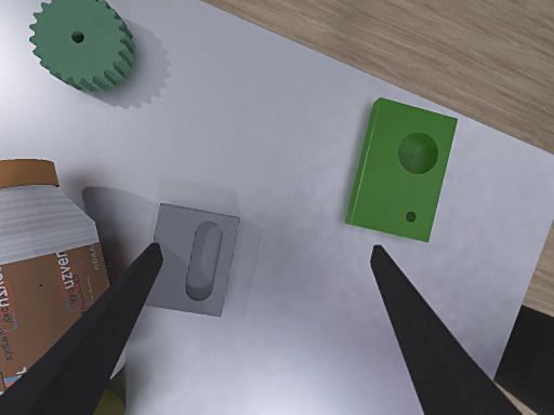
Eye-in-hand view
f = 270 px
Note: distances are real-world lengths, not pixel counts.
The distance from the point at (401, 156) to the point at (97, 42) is 202 mm.
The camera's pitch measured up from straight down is 5°.
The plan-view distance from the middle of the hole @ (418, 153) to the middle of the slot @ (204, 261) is 156 mm.
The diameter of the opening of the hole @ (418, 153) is 28 mm.
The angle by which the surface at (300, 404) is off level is 0°.
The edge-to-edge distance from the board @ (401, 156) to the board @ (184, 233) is 72 mm.
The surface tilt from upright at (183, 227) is 90°.
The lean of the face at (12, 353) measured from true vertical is 90°.
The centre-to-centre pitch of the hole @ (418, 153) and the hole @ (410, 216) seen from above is 42 mm.
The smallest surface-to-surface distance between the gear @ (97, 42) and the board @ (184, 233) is 80 mm.
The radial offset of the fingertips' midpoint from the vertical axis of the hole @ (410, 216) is 99 mm.
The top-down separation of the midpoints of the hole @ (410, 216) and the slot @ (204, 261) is 138 mm.
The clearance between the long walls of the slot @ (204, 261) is 17 mm.
